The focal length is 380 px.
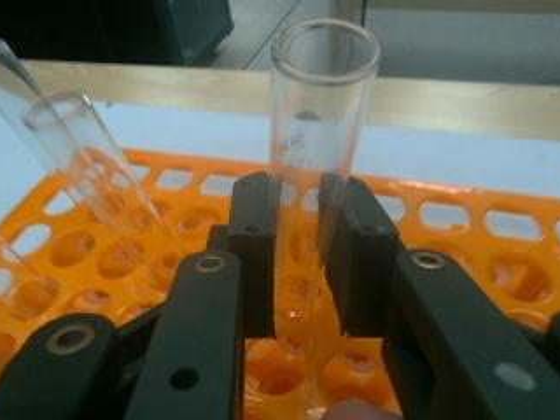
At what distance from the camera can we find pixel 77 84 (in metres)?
0.388

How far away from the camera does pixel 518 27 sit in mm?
1785

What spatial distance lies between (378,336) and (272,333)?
2.4cm

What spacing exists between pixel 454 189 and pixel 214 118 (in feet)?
0.621

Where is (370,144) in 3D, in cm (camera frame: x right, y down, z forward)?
(5.8, -4.3, 24.9)

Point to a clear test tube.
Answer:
(317, 132)

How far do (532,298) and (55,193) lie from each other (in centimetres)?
19.3

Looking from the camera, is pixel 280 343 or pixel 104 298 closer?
pixel 280 343

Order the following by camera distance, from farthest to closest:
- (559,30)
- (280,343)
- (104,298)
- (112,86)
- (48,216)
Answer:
(559,30) > (112,86) > (48,216) > (104,298) > (280,343)

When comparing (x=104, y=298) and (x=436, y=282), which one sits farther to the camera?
(x=104, y=298)

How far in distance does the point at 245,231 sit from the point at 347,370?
4.7cm

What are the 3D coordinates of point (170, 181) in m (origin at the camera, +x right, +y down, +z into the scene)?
(-0.051, -0.014, 0.177)

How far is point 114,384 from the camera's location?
5.7 centimetres

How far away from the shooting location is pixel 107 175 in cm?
9.7

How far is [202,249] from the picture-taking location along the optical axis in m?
0.134

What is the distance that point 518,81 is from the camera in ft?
4.843

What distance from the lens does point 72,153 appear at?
0.088m

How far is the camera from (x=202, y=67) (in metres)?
1.711
